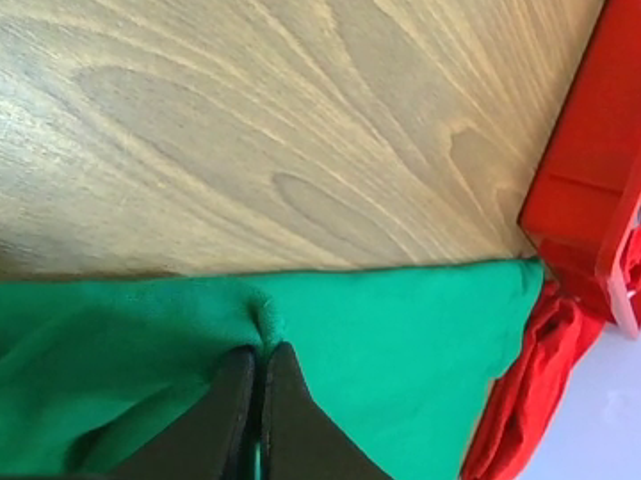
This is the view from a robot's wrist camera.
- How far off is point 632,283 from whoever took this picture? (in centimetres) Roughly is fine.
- 68 centimetres.
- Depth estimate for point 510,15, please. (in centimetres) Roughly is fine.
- 40 centimetres.
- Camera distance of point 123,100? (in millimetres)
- 186 millimetres.
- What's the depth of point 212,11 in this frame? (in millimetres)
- 203 millimetres.
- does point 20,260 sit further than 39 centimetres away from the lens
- No.
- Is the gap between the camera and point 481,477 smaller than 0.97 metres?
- Yes.
